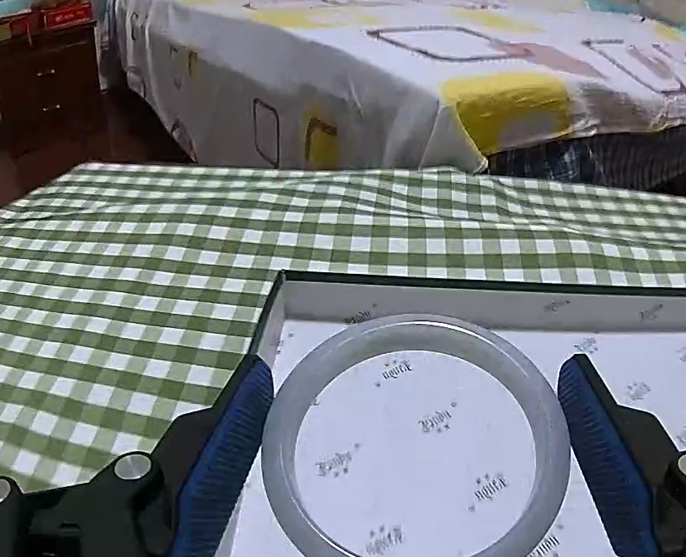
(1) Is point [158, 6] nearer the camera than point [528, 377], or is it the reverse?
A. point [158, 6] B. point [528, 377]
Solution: B. point [528, 377]
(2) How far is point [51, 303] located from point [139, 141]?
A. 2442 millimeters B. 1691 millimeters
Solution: B. 1691 millimeters
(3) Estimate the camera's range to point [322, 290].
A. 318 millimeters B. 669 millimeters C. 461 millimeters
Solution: A. 318 millimeters
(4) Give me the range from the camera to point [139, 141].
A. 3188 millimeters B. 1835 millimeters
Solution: B. 1835 millimeters
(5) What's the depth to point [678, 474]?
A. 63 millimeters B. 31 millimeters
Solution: A. 63 millimeters
